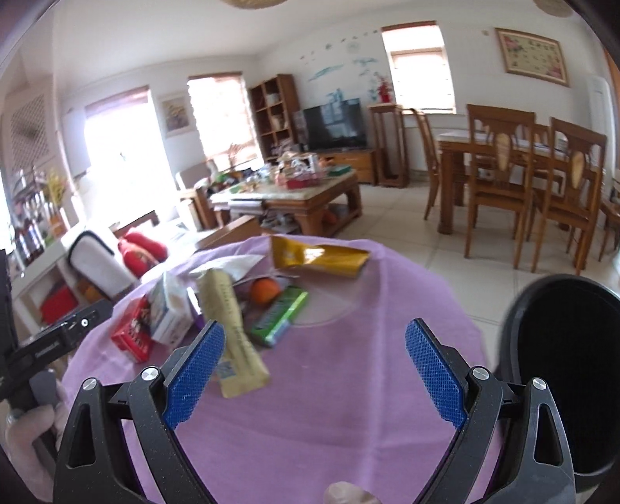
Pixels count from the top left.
The camera sees point column 352, row 211 at a depth of 8 ft.
Between point column 283, row 192 and point column 354, row 150, the one that comes first in depth is point column 283, row 192.
Measured from the camera, point column 346, row 169 is 7 ft away.
The camera sees point column 365, row 194 at a depth of 10 ft.
Point column 365, row 194 lies at a distance from point column 346, row 169 of about 3 ft.
Of point column 481, row 347 and point column 364, row 318, the shallower in depth is point column 481, row 347.
